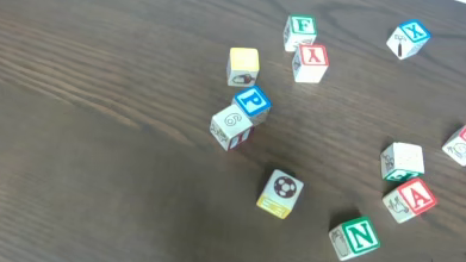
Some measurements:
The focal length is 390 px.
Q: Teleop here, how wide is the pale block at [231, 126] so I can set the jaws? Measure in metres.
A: Approximately 0.038 metres.
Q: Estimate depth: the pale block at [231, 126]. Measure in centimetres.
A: 38.0 centimetres from the camera.
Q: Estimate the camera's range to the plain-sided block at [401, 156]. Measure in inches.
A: Roughly 15.1 inches.
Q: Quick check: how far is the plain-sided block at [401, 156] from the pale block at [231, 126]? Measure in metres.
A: Around 0.171 metres, point to point.
